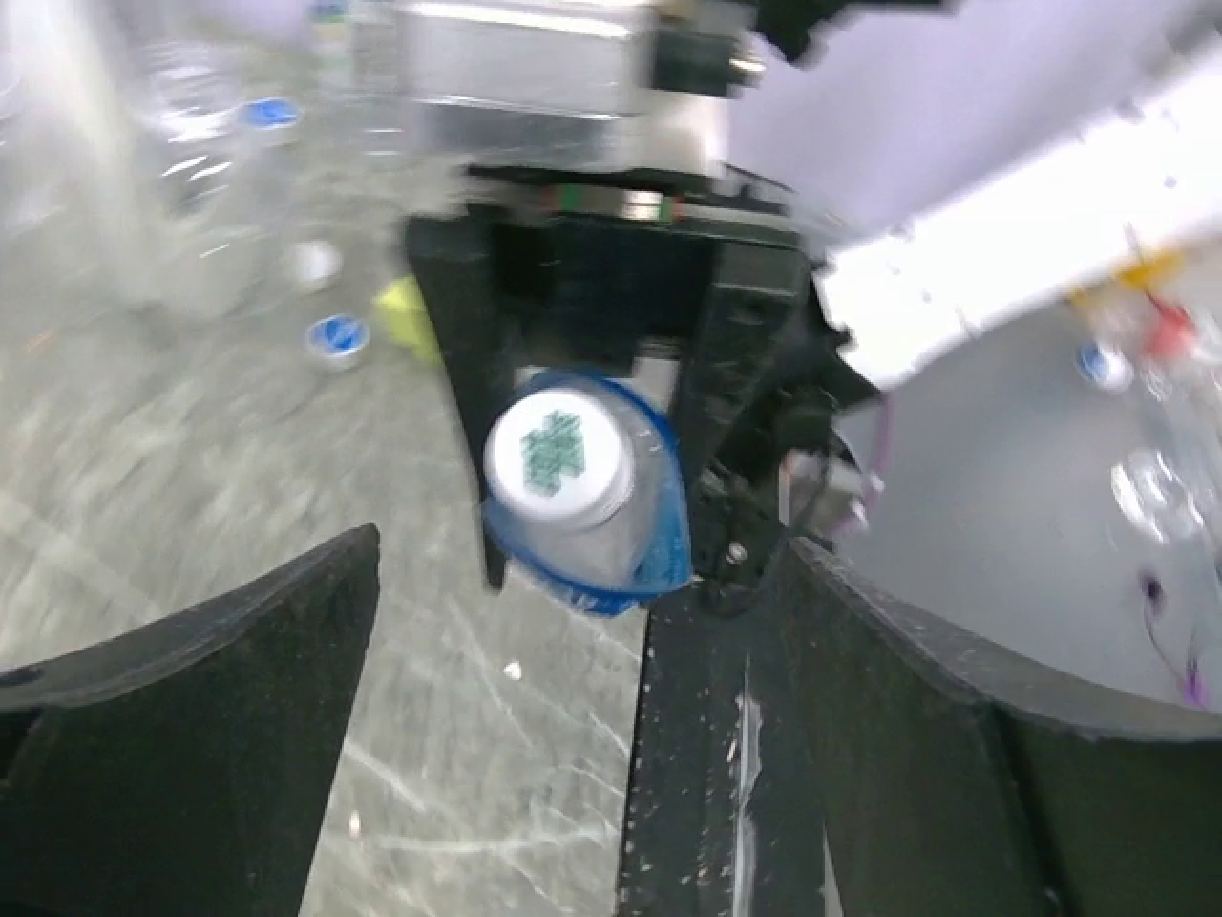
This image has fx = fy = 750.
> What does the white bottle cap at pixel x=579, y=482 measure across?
3.3 cm
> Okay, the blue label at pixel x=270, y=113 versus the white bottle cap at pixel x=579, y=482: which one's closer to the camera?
the white bottle cap
